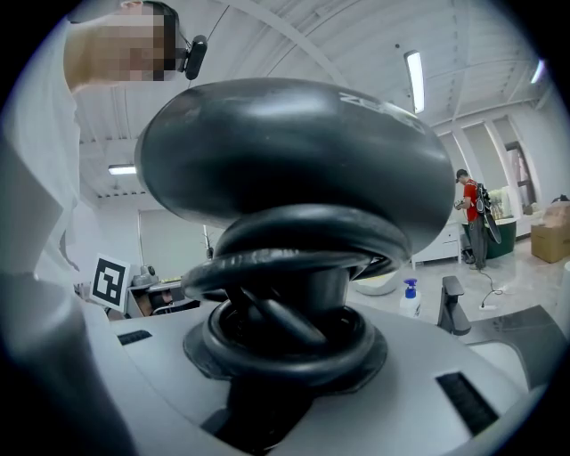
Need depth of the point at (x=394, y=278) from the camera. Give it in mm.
about 1539 mm
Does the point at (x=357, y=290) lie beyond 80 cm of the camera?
yep
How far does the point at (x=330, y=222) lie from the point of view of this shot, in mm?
about 82 mm
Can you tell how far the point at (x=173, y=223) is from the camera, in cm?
about 289.1 cm
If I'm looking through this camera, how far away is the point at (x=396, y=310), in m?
about 1.197 m
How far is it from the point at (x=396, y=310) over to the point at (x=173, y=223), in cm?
about 473.8 cm
